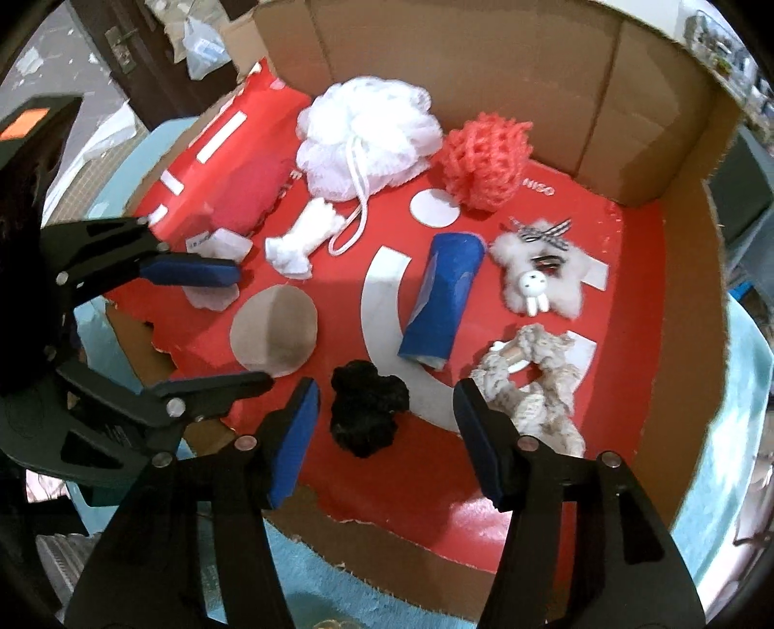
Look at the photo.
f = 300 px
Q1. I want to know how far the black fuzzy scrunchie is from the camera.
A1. About 111 mm

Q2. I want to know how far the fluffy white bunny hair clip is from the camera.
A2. About 135 mm

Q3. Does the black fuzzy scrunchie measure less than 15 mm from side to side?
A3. Nope

